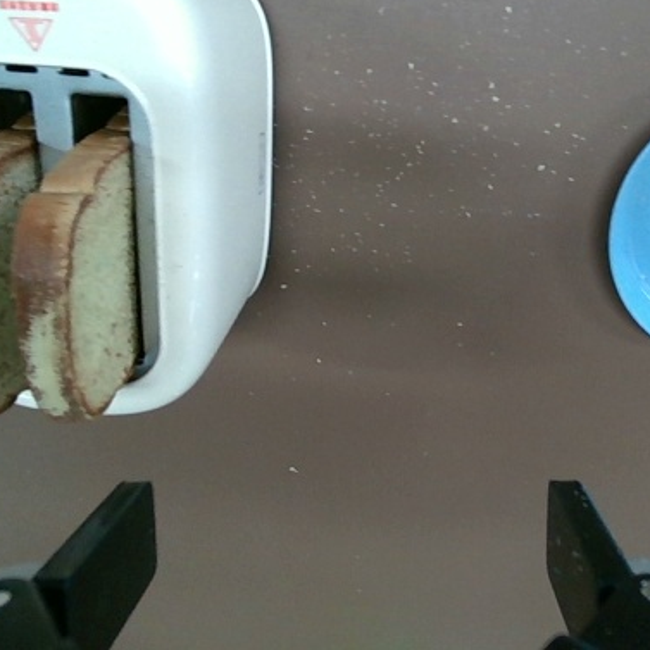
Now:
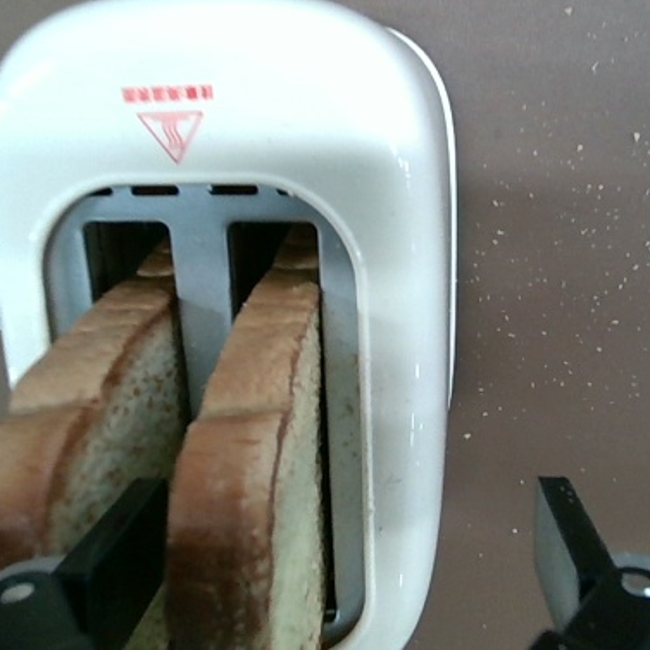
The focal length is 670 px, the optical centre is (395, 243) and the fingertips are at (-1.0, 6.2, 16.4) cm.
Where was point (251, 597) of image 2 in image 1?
[57, 277]
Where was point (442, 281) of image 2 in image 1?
[214, 142]
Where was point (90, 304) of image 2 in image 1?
out of view
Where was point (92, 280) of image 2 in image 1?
out of view
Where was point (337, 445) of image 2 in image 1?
[143, 244]
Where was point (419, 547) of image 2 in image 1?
[200, 315]
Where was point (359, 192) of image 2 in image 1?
[154, 80]
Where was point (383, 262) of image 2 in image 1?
[169, 124]
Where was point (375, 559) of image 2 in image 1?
[165, 317]
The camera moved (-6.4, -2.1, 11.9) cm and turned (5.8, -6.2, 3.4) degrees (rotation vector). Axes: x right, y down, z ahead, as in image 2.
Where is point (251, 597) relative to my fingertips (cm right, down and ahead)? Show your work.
Match in image 1: (57, 277)
Lens distortion: small
With the camera's turn undone = (57, 277) rotated by (-5.8, 6.2, -3.4) degrees = (145, 360)
Disparity in y = 360 − 597 = -237 px
Pixels from centre = 360 − 243 = 117 px
Depth = (focal length × move down − pixels from centre × move ahead) / disparity = (670 × (-2.1) − 117 × 11.9) / (-237) = (-1407 − 1392.3) / (-237) = -2799.3 / (-237) = 11.8 cm
Right of the camera = (x − centre x) × depth / focal length = (251 − 395) × 11.8 / 670 = -2.5 cm
Down from the camera = (y − centre y) × depth / focal length = (597 − 243) × 11.8 / 670 = 6.2 cm
From the fingertips = (right, down, depth) − fingertips = (-2.5, 6.2, 11.8) − (-1.0, 6.2, 16.4) = (-1.5, 0.0, -4.6) cm
If I closed now, would that point be between the fingertips? maybe
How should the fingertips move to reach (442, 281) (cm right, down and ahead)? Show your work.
Match in image 1: (214, 142)
Lens distortion: small
With the camera's turn undone = (214, 142) rotated by (-5.8, 6.2, -3.4) degrees = (288, 221)
Disparity in x = 288 − 442 = -154 px
Pixels from centre = 288 − 395 = -107 px
Depth = (focal length × move right − pixels from centre × move ahead) / disparity = (670 × (-6.4) − (-107) × 11.9) / (-154) = (-4288 − (-1273.3)) / (-154) = -3014.7 / (-154) = 19.6 cm
Right of the camera = (x − centre x) × depth / focal length = (442 − 395) × 19.6 / 670 = 1.4 cm
Down from the camera = (y − centre y) × depth / focal length = (281 − 243) × 19.6 / 670 = 1.1 cm
From the fingertips = (right, down, depth) − fingertips = (1.4, 1.1, 19.6) − (-1.0, 6.2, 16.4) = (2.4, -5.1, 3.2) cm
If I closed now, would that point be between the fingertips? no
